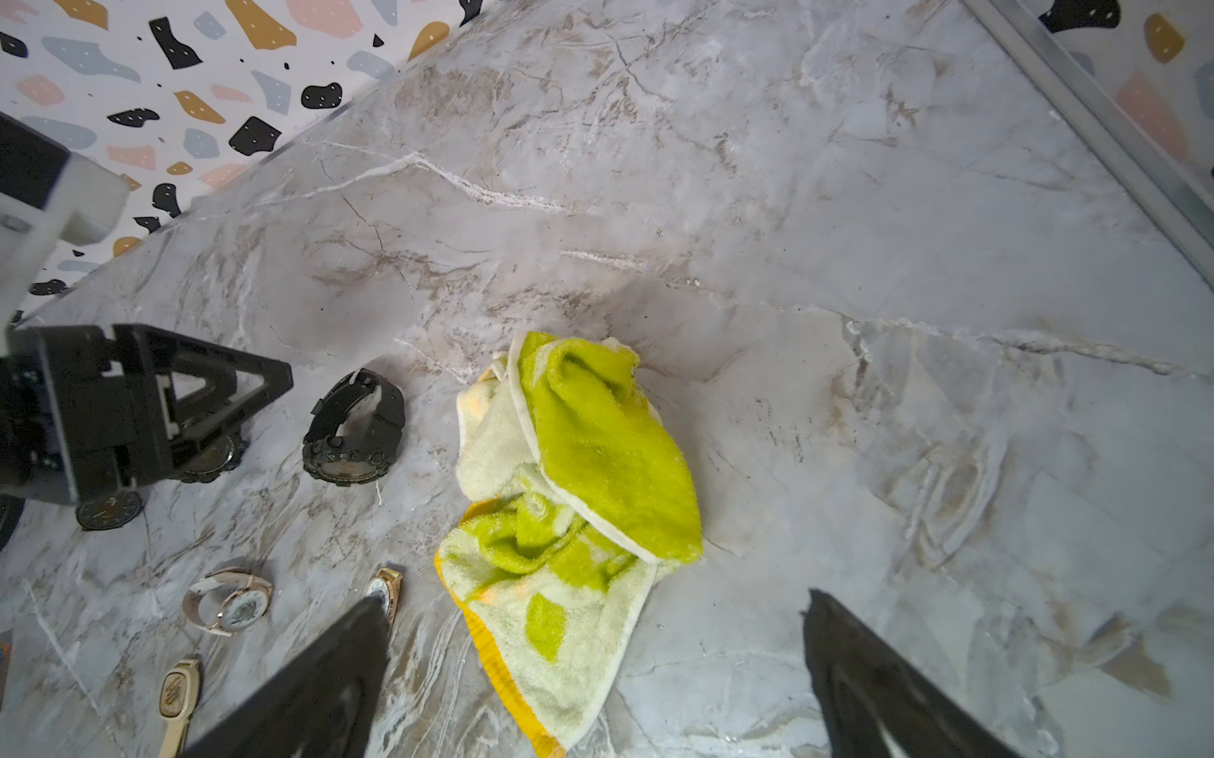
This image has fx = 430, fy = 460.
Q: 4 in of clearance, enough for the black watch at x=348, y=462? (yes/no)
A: Yes
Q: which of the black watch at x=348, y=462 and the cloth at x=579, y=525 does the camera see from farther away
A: I'd go with the black watch.
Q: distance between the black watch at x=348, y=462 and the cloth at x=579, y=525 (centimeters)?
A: Just about 17.7 cm.
